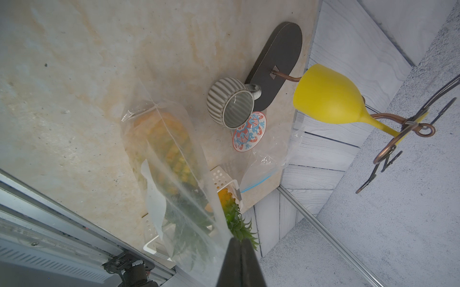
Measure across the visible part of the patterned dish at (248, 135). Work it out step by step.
Real span: about 12.5 cm
Edges: (234, 148), (265, 117)
Span in pixels = sqrt((265 - 234)^2 + (148 - 117)^2) = 44 px
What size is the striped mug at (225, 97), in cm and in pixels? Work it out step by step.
Real span: about 10.6 cm
Edges: (209, 90), (252, 111)
Span in pixels = sqrt((252 - 209)^2 + (111 - 90)^2) = 48 px
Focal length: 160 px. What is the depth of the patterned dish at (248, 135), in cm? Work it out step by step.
Depth = focal length * real span / span in pixels = 160 * 12.5 / 44 = 45.5 cm
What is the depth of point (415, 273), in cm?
55.4
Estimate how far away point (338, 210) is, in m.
0.728
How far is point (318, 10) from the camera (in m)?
0.419
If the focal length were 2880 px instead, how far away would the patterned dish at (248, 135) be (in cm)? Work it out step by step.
Depth = focal length * real span / span in pixels = 2880 * 12.5 / 44 = 818.2 cm
